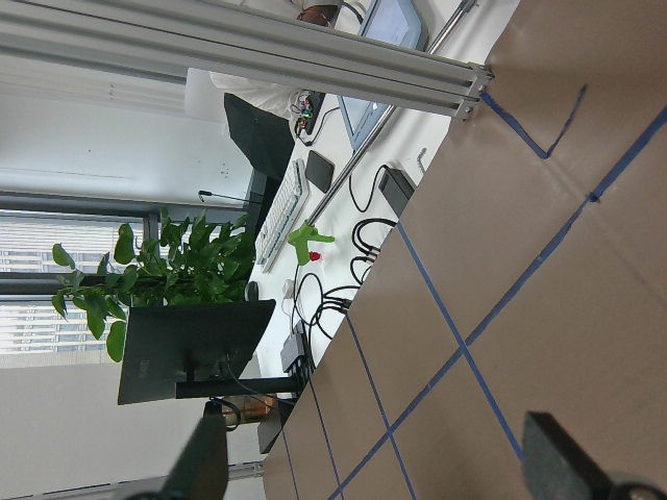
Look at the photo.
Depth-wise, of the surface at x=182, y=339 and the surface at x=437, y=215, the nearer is the surface at x=437, y=215.
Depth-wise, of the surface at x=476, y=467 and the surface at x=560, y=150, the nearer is the surface at x=560, y=150.
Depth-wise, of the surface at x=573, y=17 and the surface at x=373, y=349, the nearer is the surface at x=573, y=17.
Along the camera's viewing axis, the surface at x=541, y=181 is fifty-two centimetres out.
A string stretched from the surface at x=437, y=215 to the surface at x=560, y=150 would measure twenty-one centimetres.
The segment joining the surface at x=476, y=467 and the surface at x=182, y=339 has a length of seventy-three centimetres.
